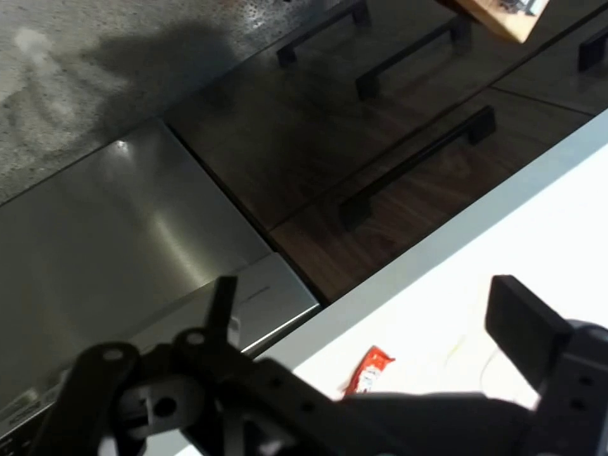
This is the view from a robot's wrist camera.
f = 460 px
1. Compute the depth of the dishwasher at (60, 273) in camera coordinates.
66.8 centimetres
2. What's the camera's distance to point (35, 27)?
89.1 centimetres
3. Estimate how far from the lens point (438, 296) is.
46.2 centimetres
